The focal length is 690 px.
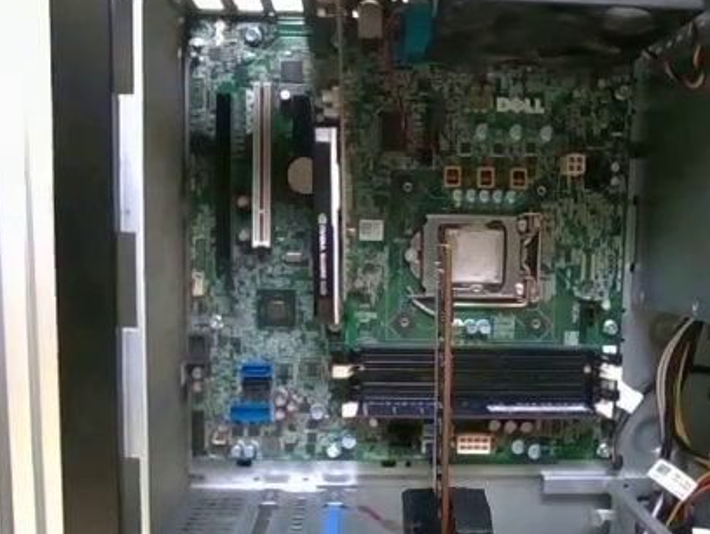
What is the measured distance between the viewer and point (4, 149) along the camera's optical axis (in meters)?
0.396

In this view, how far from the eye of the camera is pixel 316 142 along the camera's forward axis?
317 mm

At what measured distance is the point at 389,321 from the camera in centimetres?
38.8

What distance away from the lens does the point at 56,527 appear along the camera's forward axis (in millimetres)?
407

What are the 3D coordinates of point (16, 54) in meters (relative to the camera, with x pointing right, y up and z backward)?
(-0.186, 0.117, -0.393)

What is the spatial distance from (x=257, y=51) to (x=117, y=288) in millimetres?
194

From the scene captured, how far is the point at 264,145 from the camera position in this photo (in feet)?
1.213

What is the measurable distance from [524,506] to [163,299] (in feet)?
0.808

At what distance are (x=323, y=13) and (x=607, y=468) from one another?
302mm

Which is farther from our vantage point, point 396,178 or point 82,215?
point 396,178

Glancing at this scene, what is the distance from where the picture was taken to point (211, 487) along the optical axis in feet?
1.313

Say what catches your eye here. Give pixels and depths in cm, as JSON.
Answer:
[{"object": "motherboard", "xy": [403, 191], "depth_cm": 38.5}]

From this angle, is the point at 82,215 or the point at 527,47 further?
the point at 527,47

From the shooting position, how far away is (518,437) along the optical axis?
388mm

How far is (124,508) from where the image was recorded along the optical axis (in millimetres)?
236

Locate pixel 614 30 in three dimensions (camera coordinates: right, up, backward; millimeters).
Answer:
(104, 94, -274)

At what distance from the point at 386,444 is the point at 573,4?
0.251 m

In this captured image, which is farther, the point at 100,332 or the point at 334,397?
the point at 334,397
